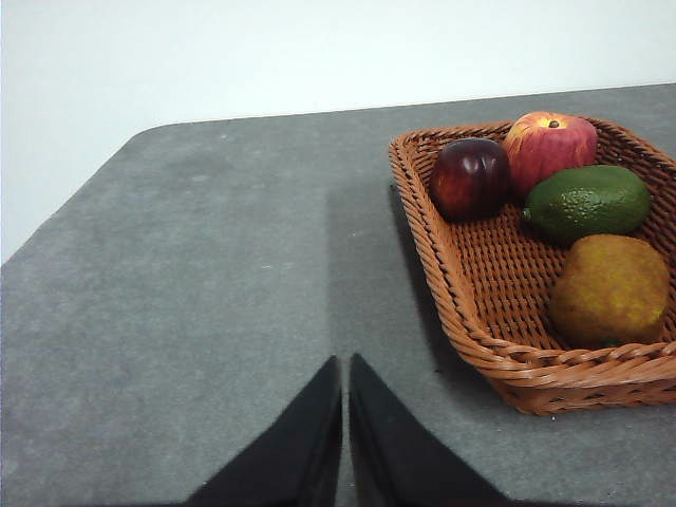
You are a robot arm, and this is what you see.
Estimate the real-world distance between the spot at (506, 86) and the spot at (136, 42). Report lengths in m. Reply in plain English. roughly 0.511 m
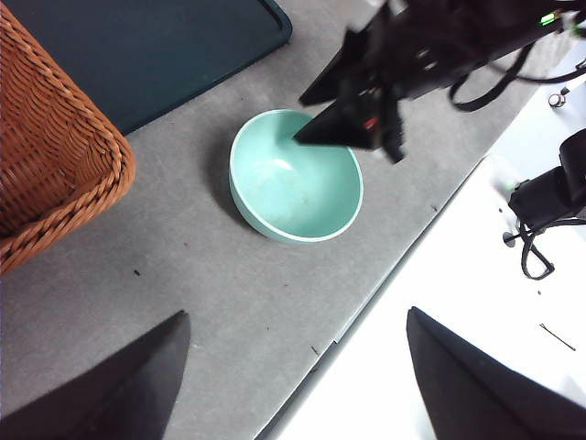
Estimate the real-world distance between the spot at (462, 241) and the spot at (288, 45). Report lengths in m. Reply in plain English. roughly 0.295 m
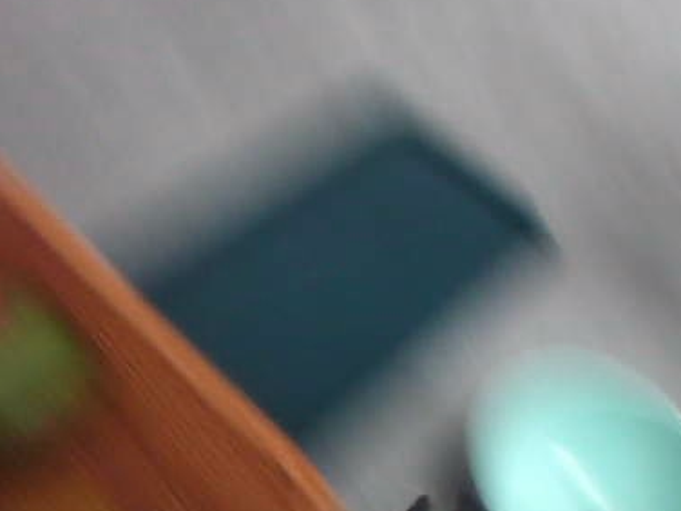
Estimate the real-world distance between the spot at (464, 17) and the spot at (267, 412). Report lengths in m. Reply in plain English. roughly 0.403 m
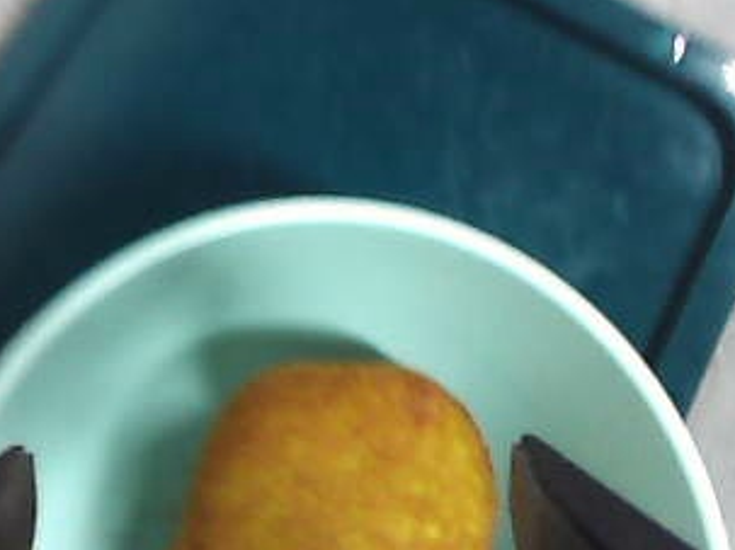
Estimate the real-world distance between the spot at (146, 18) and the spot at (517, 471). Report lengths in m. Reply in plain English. roughly 0.156 m
